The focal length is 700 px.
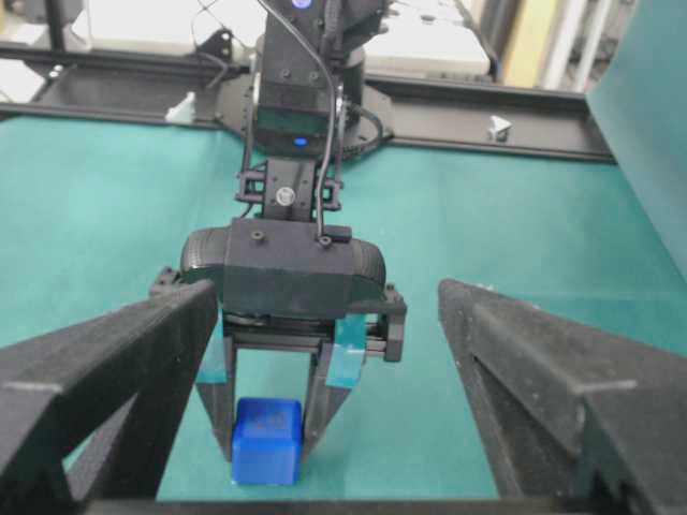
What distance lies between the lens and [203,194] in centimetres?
65.3

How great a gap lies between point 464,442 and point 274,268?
0.256 metres

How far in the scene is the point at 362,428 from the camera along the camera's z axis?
47.2 centimetres

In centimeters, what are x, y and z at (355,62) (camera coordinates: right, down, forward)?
(1.7, -20.9, 71.0)

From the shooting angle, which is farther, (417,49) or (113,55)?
(417,49)

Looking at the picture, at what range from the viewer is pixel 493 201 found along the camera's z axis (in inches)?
27.71

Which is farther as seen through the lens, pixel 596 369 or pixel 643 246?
pixel 643 246

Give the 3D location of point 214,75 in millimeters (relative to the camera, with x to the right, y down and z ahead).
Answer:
(-150, -230, 836)

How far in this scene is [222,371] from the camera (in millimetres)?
339

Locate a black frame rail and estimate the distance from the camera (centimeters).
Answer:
(462, 108), 84.0 centimeters

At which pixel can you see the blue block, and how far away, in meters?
(265,440), 0.380 meters

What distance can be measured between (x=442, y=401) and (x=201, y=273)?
26.5 centimetres

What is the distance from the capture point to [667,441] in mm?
79

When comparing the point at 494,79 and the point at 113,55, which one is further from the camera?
the point at 494,79

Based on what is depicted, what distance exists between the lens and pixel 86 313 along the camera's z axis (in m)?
0.513

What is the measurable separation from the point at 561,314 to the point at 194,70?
51.8cm

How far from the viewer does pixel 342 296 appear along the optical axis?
0.290m

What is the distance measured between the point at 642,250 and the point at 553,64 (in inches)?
52.62

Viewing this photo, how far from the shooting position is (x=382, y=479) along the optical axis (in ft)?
1.459
